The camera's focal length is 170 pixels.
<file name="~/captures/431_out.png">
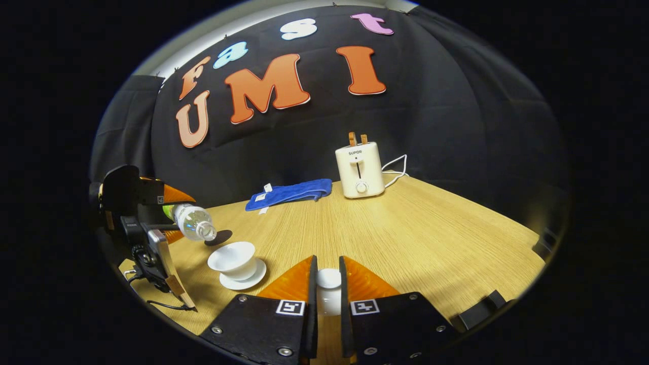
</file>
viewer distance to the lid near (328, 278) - 10.7 centimetres
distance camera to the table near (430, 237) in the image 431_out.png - 21.0 centimetres
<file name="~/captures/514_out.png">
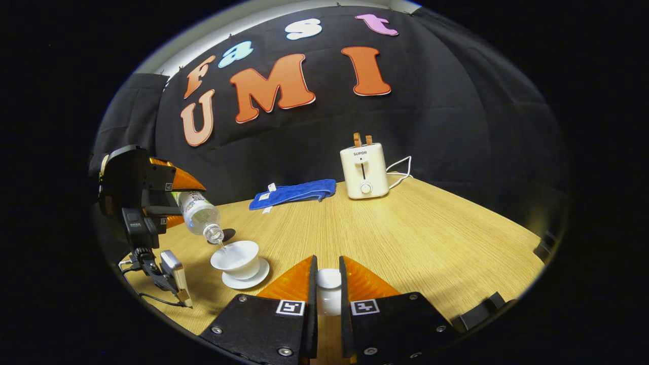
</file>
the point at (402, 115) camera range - 57.7 centimetres
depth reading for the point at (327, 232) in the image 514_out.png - 32.4 centimetres
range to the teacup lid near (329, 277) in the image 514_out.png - 10.7 centimetres
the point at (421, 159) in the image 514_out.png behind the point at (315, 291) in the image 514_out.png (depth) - 53.6 centimetres
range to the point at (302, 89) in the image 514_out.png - 57.7 centimetres
